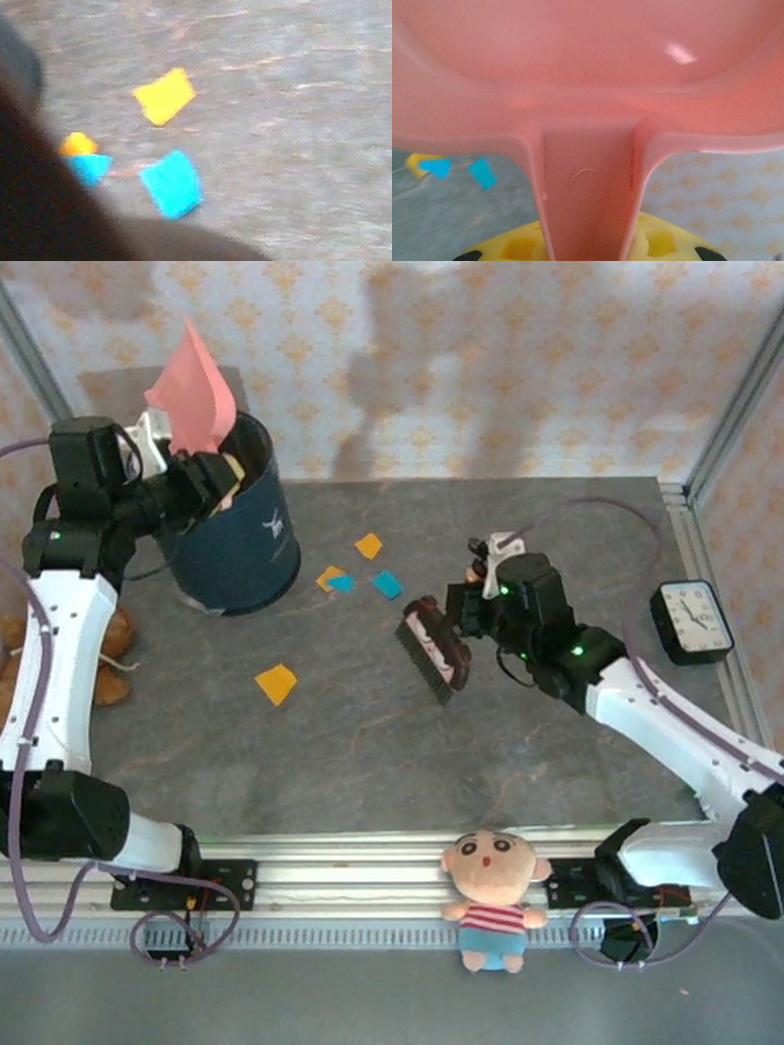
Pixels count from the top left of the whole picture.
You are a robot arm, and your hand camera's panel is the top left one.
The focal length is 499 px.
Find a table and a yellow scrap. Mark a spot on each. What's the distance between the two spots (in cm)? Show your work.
Table: pixel (385, 138), depth ≈ 35.6 cm
Yellow scrap: pixel (165, 95), depth ≈ 44.5 cm
Offset across the image ≈ 16.1 cm
Depth offset = 44.5 - 35.6 = 8.9 cm
Straight-line distance = √(offset across the image² + depth offset²) = √(16.1² + 8.9²) = 18.4 cm
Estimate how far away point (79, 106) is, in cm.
47.3
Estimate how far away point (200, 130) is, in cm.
41.2
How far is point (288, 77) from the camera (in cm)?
41.5
